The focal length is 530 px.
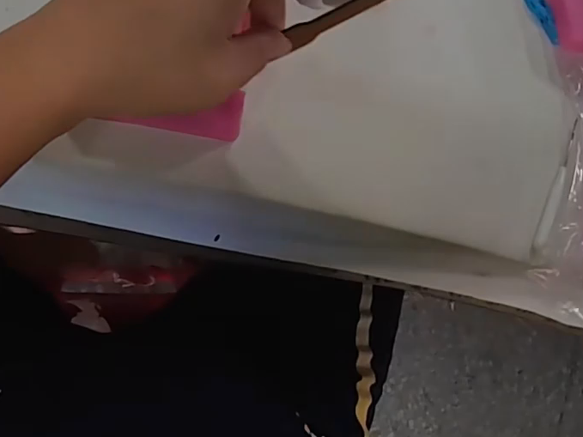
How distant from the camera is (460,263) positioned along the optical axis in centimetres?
42.1

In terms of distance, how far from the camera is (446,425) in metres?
1.19

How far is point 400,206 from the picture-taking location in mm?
371

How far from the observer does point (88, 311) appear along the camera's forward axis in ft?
1.81

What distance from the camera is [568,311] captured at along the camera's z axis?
1.438 feet

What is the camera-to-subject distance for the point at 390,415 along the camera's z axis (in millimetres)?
1143

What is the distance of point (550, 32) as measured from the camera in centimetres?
43.1

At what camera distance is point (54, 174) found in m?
0.32

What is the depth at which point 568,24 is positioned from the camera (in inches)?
16.54
